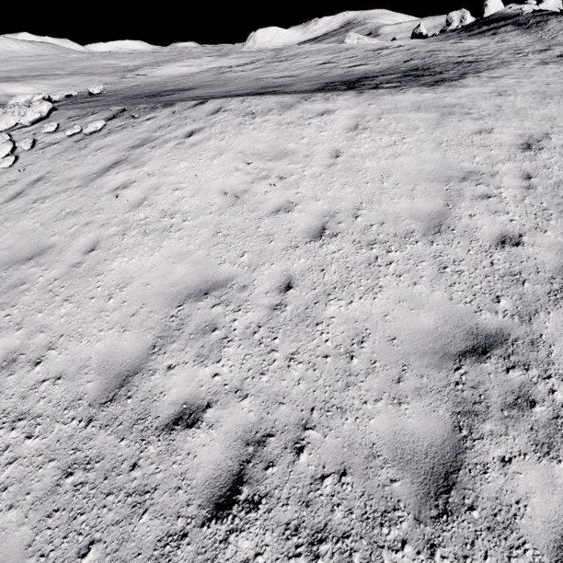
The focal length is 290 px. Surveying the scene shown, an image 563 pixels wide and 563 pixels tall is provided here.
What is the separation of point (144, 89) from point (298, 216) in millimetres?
15764

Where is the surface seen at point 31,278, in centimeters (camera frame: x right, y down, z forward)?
(-482, -6, 570)

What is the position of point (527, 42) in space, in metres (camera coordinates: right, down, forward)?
(16.30, -15.80, 19.47)

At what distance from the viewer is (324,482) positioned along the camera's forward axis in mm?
3109

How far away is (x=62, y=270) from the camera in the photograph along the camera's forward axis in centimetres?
568

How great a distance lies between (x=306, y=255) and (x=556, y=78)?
1408cm

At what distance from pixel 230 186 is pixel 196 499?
5811 mm

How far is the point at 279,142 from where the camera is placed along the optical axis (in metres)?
7.73

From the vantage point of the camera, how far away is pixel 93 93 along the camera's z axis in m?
17.6

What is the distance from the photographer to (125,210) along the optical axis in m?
6.56

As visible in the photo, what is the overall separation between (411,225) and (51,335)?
6.47 meters

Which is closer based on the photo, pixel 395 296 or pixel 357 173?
pixel 395 296

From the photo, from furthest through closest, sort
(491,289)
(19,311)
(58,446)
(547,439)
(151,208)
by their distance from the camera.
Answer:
(151,208) → (19,311) → (491,289) → (58,446) → (547,439)

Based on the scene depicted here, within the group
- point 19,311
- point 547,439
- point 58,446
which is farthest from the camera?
point 19,311

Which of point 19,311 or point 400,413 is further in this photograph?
point 19,311

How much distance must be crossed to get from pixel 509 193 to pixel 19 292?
9707 millimetres

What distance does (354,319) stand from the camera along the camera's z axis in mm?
4346

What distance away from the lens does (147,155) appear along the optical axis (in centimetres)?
795

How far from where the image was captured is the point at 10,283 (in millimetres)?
5702

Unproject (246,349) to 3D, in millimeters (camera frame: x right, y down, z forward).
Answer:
(-510, 977, 4253)

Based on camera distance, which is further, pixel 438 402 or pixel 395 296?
pixel 395 296

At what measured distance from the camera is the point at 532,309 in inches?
164

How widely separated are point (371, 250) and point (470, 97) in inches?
325
